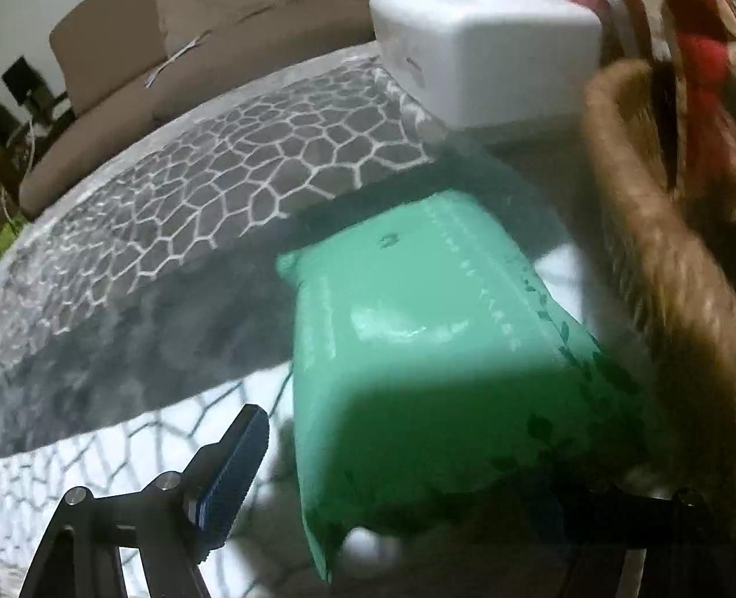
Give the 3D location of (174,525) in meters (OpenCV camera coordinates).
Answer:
(-0.042, 0.047, 0.056)

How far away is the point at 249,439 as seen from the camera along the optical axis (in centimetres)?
9.3

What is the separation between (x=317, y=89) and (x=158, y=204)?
0.20 m

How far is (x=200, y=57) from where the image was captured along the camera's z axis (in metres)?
0.71

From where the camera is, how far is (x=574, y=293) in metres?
0.15

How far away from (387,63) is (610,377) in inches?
10.75

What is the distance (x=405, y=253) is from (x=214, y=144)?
11.45 inches

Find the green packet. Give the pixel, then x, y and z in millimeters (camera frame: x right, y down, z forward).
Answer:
(437, 357), at (20, 16, 100)

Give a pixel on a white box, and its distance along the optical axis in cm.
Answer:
(483, 37), 15.1 cm

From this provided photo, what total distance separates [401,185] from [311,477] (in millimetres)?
172

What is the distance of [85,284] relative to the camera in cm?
25.0

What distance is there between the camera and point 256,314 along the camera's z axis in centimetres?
18.2

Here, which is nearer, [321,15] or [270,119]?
[270,119]

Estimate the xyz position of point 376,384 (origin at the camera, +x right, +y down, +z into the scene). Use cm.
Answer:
(0.2, 2.5, 10.1)

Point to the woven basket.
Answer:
(698,333)

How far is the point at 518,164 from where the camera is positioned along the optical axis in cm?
19.9

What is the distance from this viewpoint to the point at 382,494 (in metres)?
0.09

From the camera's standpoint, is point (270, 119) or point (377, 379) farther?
point (270, 119)

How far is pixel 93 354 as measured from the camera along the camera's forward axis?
200mm

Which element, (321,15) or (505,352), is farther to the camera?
(321,15)
